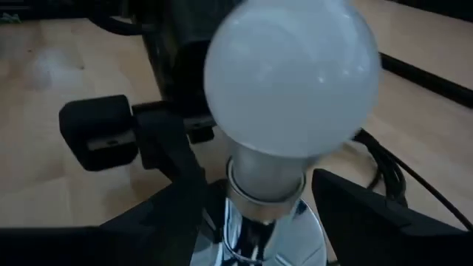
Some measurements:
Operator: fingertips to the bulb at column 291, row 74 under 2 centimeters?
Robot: No
